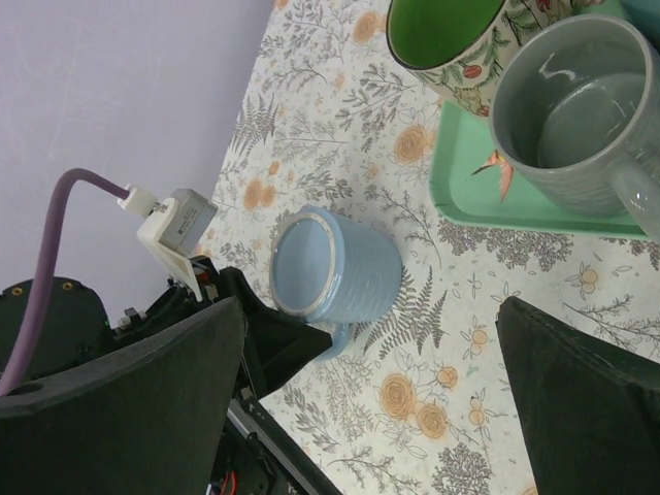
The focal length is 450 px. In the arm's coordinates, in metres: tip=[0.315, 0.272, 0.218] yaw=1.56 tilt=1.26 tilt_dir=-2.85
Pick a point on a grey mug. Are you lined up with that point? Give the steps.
Grey mug: pixel (591, 112)
Spot straight below the gripper: (589, 339)
Gap right in the picture ~ 0.024 m
Gap up in the picture ~ 0.156 m
Picture right, in the arm's axes = (cos(yaw), sin(yaw)) = (cos(1.56), sin(1.56)) = (0.011, 1.000)
Picture up, in the arm's axes = (-sin(yaw), cos(yaw)) = (-1.000, 0.011)
Move = gap right * picture right + gap up * picture up = 0.024 * (0.011, 1.000) + 0.156 * (-1.000, 0.011) = (-0.156, 0.026) m
Target = tip + move = (0.315, 0.272) + (-0.156, 0.026) = (0.159, 0.298) m
Length of the move = sqrt((-0.156)**2 + 0.026**2) = 0.158 m
Lined up (within 0.02 m)? 0.158 >= 0.02, so no
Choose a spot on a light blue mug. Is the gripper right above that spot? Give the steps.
Light blue mug: pixel (336, 260)
Spot straight below the gripper: (589, 339)
Gap right in the picture ~ -0.156 m
Gap up in the picture ~ 0.066 m
Picture right, in the arm's axes = (cos(yaw), sin(yaw)) = (cos(1.56), sin(1.56)) = (0.011, 1.000)
Picture up, in the arm's axes = (-sin(yaw), cos(yaw)) = (-1.000, 0.011)
Move = gap right * picture right + gap up * picture up = -0.156 * (0.011, 1.000) + 0.066 * (-1.000, 0.011) = (-0.068, -0.155) m
Target = tip + move = (0.315, 0.272) + (-0.068, -0.155) = (0.247, 0.117) m
Length of the move = sqrt((-0.068)**2 + (-0.155)**2) = 0.169 m
Lined up (within 0.02 m)? 0.169 >= 0.02, so no
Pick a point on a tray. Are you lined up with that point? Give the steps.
Tray: pixel (466, 201)
Spot straight below the gripper: (589, 339)
Gap right in the picture ~ -0.083 m
Gap up in the picture ~ 0.120 m
Picture right, in the arm's axes = (cos(yaw), sin(yaw)) = (cos(1.56), sin(1.56)) = (0.011, 1.000)
Picture up, in the arm's axes = (-sin(yaw), cos(yaw)) = (-1.000, 0.011)
Move = gap right * picture right + gap up * picture up = -0.083 * (0.011, 1.000) + 0.120 * (-1.000, 0.011) = (-0.121, -0.082) m
Target = tip + move = (0.315, 0.272) + (-0.121, -0.082) = (0.194, 0.190) m
Length of the move = sqrt((-0.121)**2 + (-0.082)**2) = 0.146 m
Lined up (within 0.02 m)? 0.146 >= 0.02, so no
